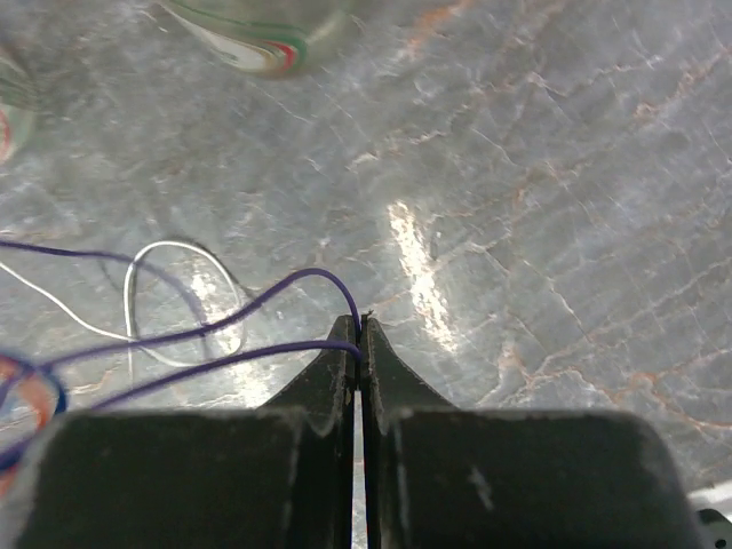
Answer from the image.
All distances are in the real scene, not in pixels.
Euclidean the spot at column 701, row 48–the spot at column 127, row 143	26.7 centimeters.
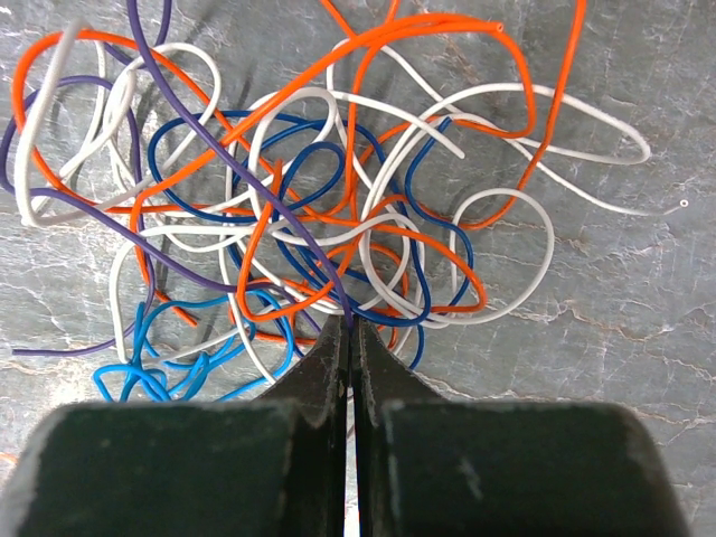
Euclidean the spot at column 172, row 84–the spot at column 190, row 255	5.5 centimeters.
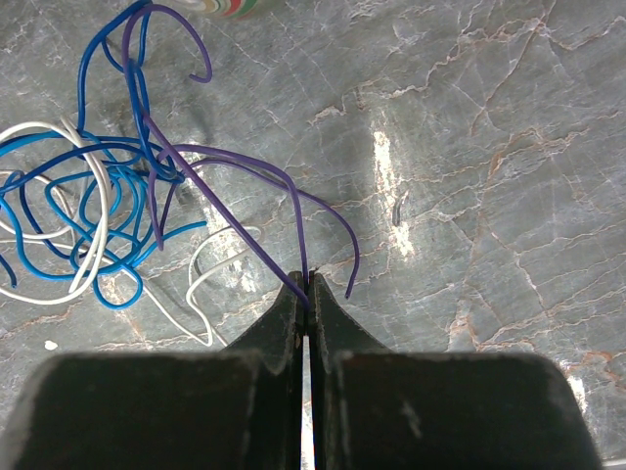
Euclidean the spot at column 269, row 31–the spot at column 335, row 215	8.1 centimeters.
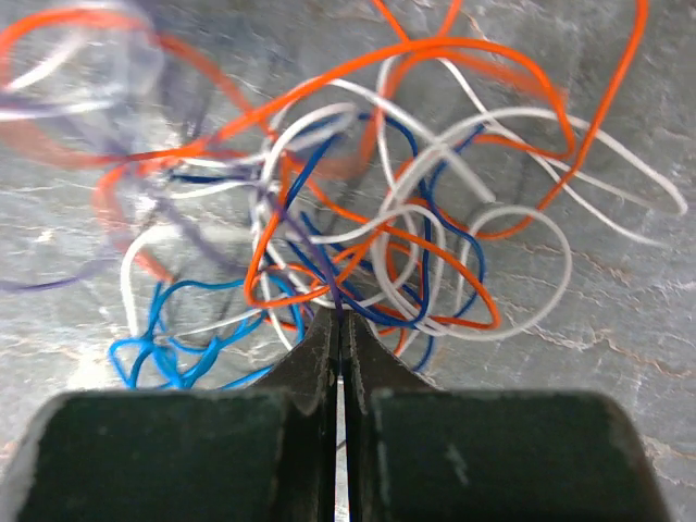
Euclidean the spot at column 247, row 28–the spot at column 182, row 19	2.0 centimeters.
